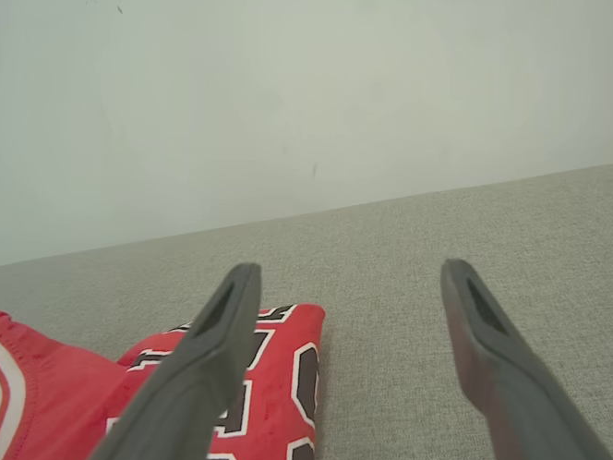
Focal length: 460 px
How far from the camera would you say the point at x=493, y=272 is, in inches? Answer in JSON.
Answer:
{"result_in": 11.2}
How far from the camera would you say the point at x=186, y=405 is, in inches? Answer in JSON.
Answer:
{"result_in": 2.9}
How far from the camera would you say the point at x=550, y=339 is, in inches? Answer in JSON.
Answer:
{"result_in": 8.7}
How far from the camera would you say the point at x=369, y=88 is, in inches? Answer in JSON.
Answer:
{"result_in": 23.1}
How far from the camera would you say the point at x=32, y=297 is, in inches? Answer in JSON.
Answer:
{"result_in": 18.0}
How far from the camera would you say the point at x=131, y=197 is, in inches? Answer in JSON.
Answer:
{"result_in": 28.4}
